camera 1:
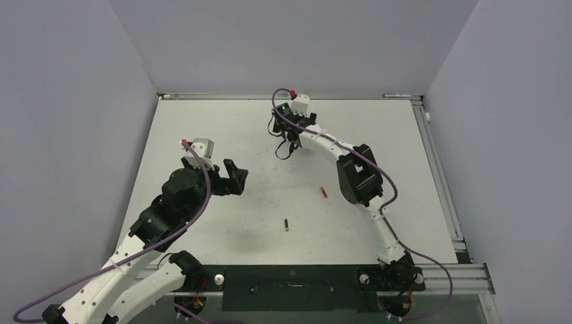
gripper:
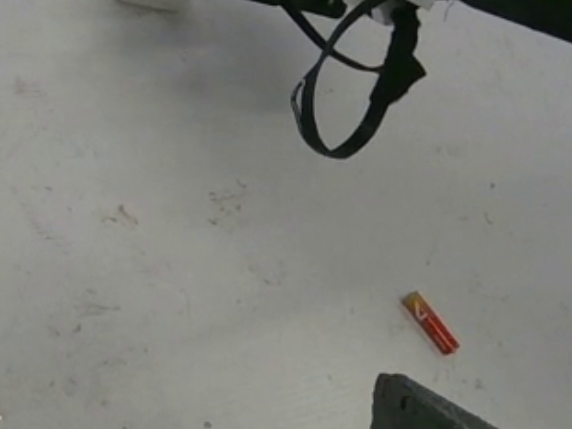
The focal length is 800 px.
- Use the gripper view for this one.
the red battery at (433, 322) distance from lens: 500 mm
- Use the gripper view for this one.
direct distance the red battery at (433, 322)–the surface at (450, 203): 98 mm
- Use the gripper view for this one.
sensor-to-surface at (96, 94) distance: 484 mm
